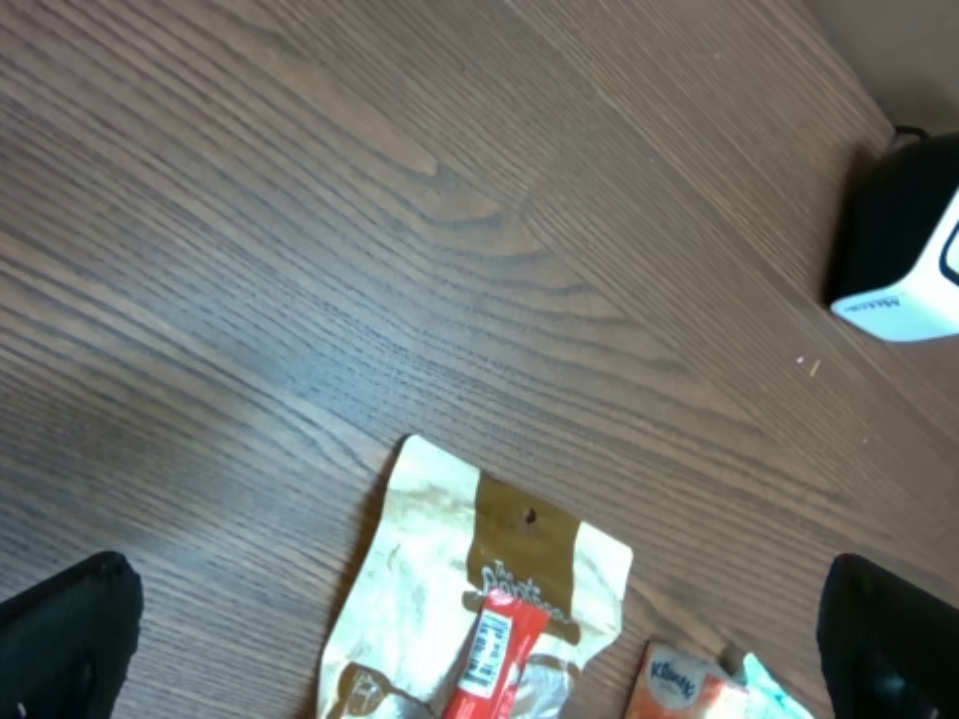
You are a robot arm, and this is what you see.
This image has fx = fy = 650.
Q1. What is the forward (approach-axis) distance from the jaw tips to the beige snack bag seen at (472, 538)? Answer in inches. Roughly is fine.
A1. 6 inches

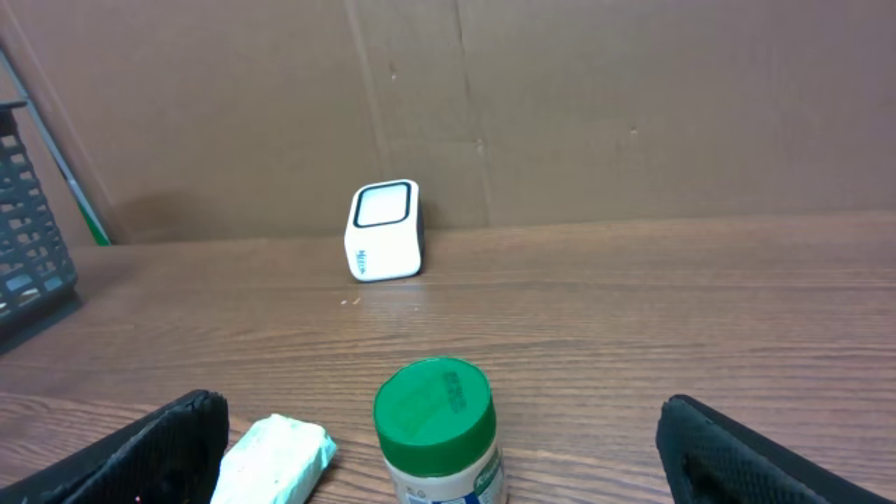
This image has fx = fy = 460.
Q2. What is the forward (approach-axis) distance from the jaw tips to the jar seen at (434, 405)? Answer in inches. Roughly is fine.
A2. 4 inches

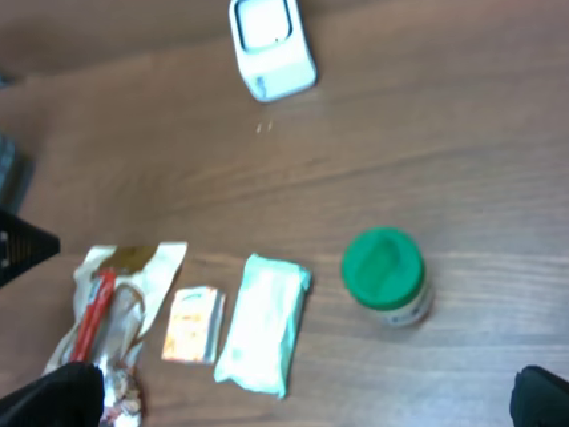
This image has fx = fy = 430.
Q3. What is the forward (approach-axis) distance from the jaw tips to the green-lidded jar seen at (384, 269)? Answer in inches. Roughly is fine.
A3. 9 inches

